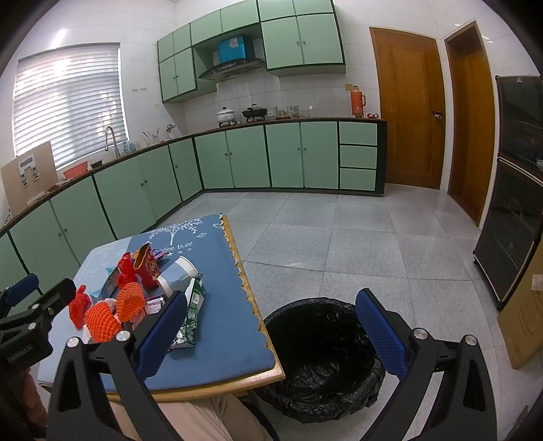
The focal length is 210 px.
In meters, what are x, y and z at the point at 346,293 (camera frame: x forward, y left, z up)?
(0.966, -0.373, -0.314)

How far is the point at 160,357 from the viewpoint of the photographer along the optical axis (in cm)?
6.9

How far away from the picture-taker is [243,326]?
310 millimetres

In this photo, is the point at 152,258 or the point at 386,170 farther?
the point at 386,170

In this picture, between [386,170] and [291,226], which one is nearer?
[291,226]

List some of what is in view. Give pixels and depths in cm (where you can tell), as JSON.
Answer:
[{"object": "black-lined bin", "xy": [322, 353], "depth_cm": 60.9}, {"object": "cup", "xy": [178, 275], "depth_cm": 35.7}, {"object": "dark cabinet", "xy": [516, 183]}]

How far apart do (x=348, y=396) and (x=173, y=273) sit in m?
0.455

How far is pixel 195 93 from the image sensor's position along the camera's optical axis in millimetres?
2200

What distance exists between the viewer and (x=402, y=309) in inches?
31.71

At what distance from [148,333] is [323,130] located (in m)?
2.055

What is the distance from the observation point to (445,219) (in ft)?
4.664

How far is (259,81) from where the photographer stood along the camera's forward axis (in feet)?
7.034

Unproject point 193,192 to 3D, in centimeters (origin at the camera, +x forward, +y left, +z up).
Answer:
(242.3, 97.3, 48.3)

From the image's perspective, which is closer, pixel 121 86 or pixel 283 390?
pixel 283 390

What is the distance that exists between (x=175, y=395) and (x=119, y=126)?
2644 mm

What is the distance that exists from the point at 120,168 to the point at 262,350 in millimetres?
1865

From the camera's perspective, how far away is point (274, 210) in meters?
1.897

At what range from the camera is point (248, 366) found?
24.6cm
